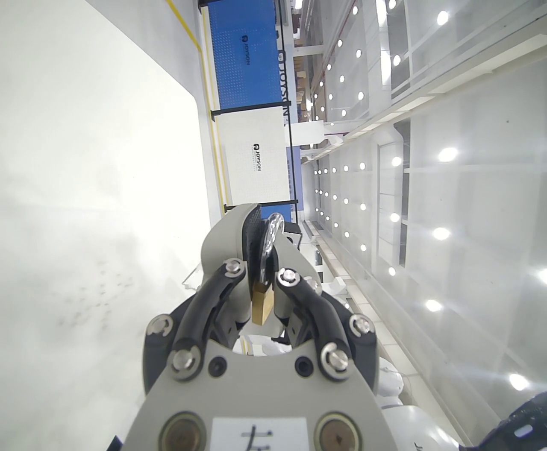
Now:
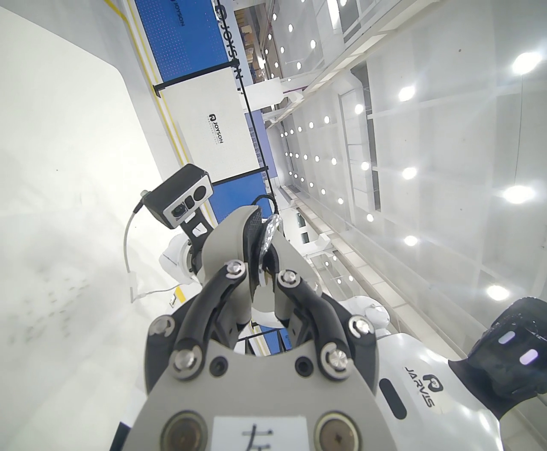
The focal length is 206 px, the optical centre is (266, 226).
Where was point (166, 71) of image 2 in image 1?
[224, 100]
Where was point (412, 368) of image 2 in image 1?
[421, 445]
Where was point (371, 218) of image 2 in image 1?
[393, 272]
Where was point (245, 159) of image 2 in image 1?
[278, 189]
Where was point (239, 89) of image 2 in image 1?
[285, 125]
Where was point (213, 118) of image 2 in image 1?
[256, 148]
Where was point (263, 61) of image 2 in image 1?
[311, 104]
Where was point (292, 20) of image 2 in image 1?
[345, 72]
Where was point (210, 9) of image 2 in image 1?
[274, 52]
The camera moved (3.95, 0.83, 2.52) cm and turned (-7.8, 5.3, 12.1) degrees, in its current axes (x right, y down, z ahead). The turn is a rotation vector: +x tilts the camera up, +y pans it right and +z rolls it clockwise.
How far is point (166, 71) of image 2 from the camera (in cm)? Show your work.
Match in image 1: (224, 100)
Lens distortion: too large to triangulate
Estimated depth: about 257.1 cm
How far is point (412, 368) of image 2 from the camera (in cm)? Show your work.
Match in image 1: (421, 445)
Lens distortion: too large to triangulate
Estimated depth: about 37.8 cm
